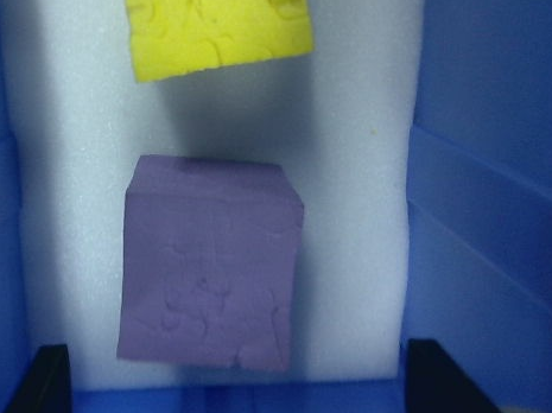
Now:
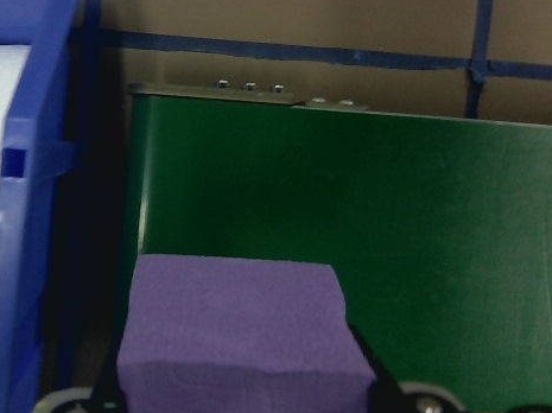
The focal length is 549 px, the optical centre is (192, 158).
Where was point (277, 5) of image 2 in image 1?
out of view
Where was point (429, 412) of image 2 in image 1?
on the gripper
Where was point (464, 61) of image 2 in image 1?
out of view
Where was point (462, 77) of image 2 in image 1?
out of view
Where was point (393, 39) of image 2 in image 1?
out of view
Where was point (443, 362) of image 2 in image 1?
out of view
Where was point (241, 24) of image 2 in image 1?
out of view
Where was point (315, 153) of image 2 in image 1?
out of view
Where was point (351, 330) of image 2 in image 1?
on the gripper
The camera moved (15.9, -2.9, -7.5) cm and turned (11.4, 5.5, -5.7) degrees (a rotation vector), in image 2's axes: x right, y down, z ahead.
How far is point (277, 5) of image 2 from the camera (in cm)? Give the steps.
Same point in image 1: out of view, so can't triangulate
Estimated depth: about 36.0 cm
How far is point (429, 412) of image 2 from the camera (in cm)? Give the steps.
Same point in image 1: it moves with the camera, so can't triangulate
Estimated depth: about 10.6 cm
